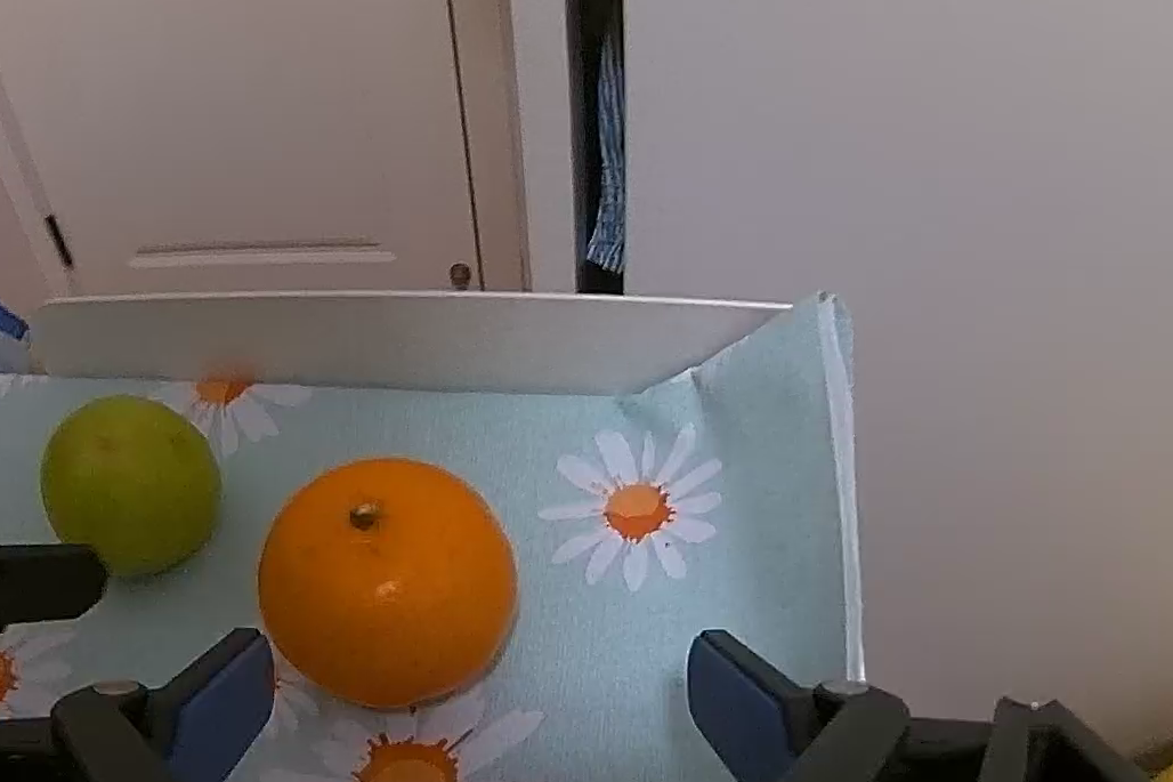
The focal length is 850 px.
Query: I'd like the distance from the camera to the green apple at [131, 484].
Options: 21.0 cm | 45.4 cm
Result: 21.0 cm
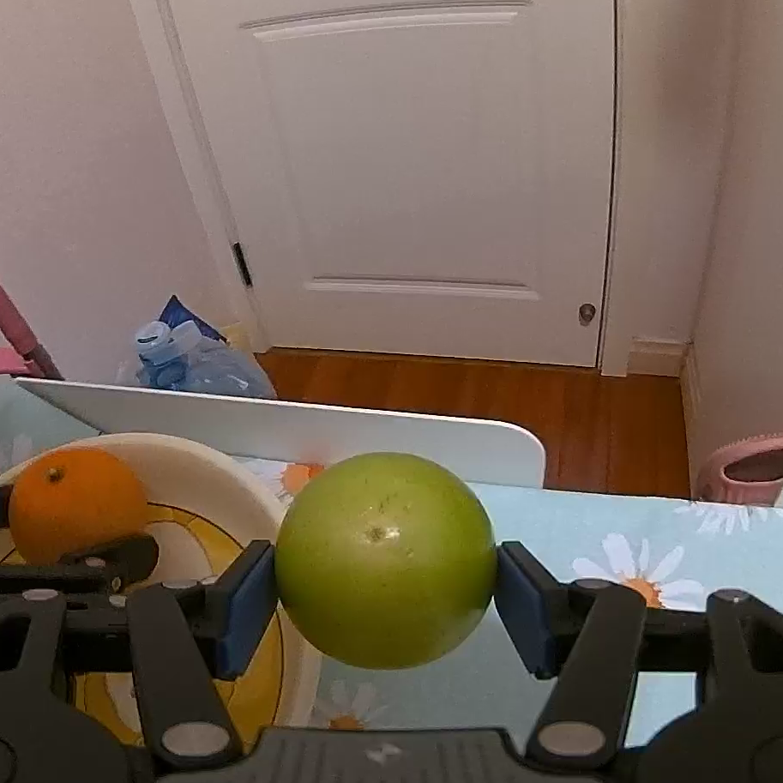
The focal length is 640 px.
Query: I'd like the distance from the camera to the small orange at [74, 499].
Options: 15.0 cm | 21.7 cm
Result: 21.7 cm
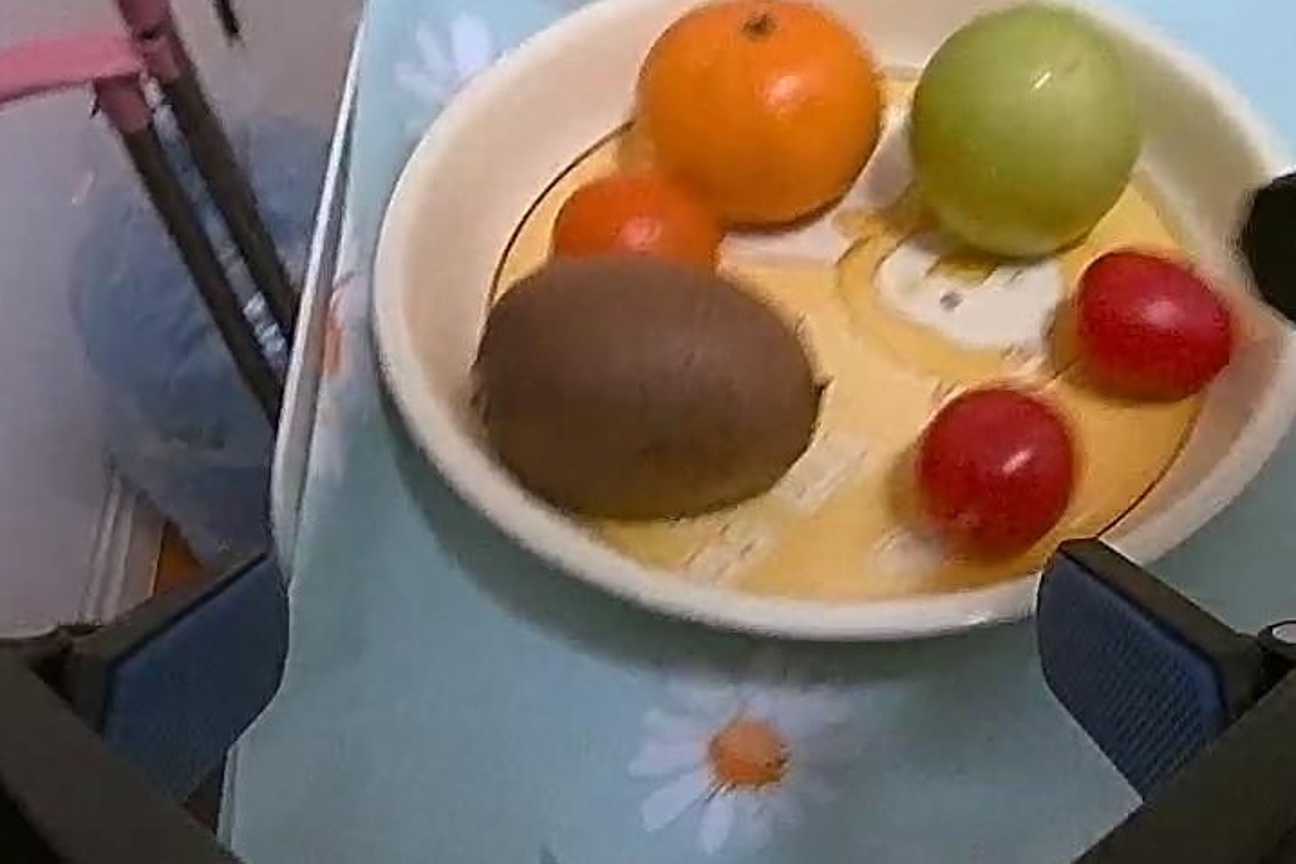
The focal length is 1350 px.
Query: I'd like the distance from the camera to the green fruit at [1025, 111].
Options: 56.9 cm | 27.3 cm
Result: 27.3 cm
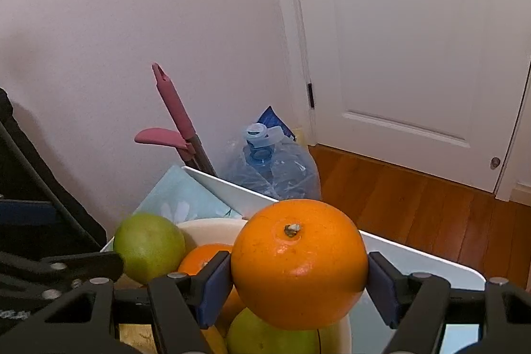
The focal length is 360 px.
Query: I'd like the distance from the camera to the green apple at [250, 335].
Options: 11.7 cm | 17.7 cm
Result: 17.7 cm
